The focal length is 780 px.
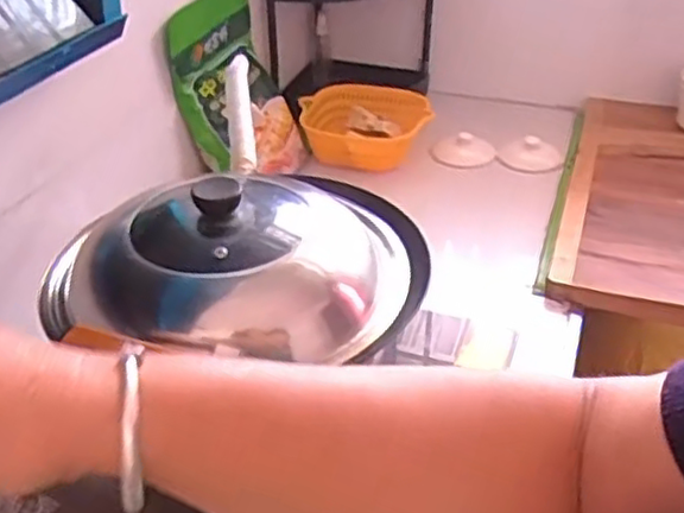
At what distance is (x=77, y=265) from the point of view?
624 mm

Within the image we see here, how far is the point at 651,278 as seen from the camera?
3.279ft

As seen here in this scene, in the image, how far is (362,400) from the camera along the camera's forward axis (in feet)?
0.954

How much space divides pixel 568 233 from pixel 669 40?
519 mm

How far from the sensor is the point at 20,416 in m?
0.241

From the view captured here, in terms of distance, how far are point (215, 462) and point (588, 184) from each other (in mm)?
1017

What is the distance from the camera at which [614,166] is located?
4.045ft

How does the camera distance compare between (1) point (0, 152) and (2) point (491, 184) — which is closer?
(1) point (0, 152)

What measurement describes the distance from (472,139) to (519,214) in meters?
0.152

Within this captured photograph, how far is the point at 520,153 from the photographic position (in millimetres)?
1294

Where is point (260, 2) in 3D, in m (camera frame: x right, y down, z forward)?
(-0.133, -0.415, 1.279)

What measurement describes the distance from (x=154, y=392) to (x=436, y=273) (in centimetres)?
115.9

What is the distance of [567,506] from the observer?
29.5 centimetres

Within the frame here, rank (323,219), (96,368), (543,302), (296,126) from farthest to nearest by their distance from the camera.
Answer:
(296,126)
(543,302)
(323,219)
(96,368)

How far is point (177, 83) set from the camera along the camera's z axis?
1.103 m

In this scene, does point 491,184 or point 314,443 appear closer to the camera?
point 314,443

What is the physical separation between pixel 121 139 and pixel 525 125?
0.784 metres

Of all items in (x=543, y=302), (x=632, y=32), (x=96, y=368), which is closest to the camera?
(x=96, y=368)

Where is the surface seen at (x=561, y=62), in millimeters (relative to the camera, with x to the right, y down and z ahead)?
(410, -363, 1466)

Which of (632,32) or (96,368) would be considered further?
(632,32)

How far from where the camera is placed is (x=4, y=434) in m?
0.238

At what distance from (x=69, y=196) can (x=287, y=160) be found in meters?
0.329

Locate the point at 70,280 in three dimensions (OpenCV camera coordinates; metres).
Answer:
(-0.216, 0.019, 0.620)
